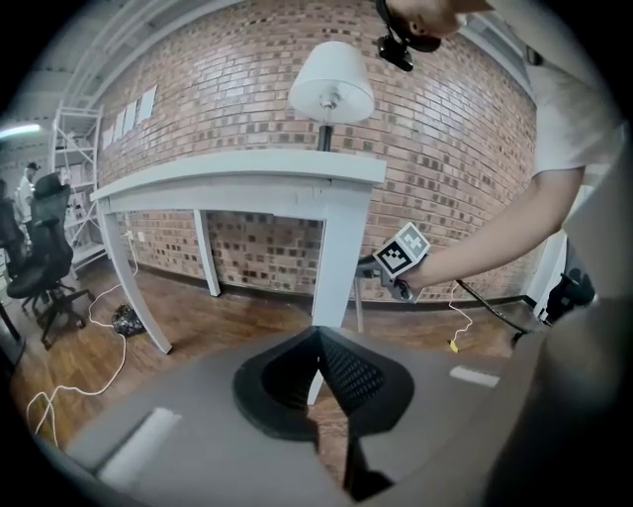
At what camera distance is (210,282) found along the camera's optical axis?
88.9 cm

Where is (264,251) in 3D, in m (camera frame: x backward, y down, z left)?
(-0.861, -0.015, 0.303)

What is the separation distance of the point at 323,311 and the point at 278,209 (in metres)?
0.176

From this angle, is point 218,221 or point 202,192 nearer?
point 202,192

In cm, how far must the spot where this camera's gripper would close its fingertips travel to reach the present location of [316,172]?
13.8

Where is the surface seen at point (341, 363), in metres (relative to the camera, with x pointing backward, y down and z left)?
(-0.077, 0.067, -0.016)

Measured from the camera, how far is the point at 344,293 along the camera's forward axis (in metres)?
0.225

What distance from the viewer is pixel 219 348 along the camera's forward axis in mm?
603

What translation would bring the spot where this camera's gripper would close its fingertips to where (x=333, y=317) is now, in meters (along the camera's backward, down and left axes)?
(-0.137, 0.058, -0.024)

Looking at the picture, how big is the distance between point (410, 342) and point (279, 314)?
843 mm

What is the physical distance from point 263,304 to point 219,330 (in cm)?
32.9

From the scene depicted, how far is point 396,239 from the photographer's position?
0.801ft

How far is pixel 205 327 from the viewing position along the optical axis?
0.694m

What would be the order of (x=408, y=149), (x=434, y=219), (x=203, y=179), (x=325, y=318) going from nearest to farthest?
(x=203, y=179), (x=325, y=318), (x=408, y=149), (x=434, y=219)

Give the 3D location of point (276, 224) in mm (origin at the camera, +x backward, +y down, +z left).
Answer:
(-797, -161, 215)

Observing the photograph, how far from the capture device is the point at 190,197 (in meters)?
0.182

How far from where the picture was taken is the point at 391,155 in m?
0.635

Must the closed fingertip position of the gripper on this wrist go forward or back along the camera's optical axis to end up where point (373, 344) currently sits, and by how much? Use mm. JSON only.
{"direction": "back", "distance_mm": 33}

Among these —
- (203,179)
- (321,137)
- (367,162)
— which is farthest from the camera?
(321,137)

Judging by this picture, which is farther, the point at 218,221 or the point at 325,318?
the point at 218,221

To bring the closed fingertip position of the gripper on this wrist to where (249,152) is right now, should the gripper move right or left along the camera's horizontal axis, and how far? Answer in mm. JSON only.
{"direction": "left", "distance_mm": 78}

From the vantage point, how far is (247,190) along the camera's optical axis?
0.575 feet

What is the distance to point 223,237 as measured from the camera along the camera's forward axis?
0.840 m

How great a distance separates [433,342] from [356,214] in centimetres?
109.3

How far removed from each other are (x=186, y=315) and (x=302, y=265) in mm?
817

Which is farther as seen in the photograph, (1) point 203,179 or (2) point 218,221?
(2) point 218,221

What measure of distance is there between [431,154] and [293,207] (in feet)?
3.046
